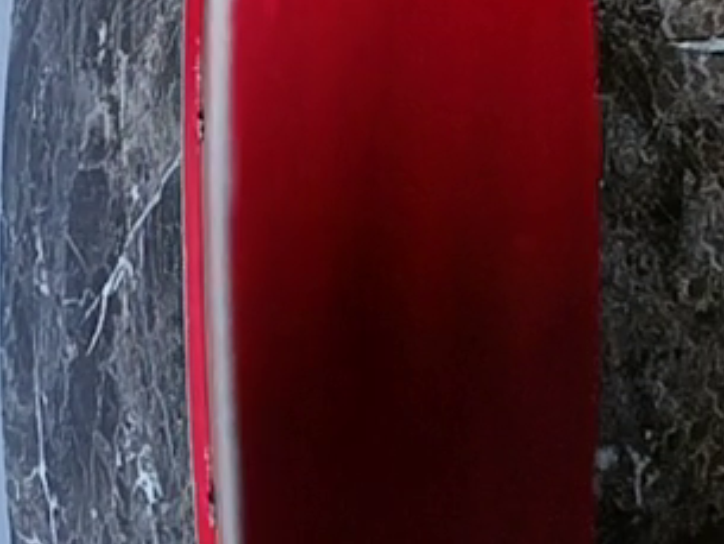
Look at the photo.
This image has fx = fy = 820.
Ranking point (x=604, y=414) and point (x=174, y=369) by distance from the camera, which comes out farther? Answer: Point (x=174, y=369).
Camera-to-point (x=105, y=15) range (cm)? Roughly is fine. Answer: Approximately 46 centimeters.
Please report the distance between the lens and point (x=143, y=376). Report lengths in cm. Roughly is fine. Answer: Approximately 43 centimeters.
What depth would a depth sensor at the camera report for point (x=134, y=72) (cm)? Roughly is fine. Answer: Approximately 43 centimeters.
How far back is point (x=98, y=412) relative to point (x=703, y=450), as seen by the camera (cm)? Roughly is fine. Answer: Approximately 26 centimeters.
So how far is point (x=703, y=450) from point (x=604, y=414) (cm)? Roughly is fine. Answer: Approximately 3 centimeters.
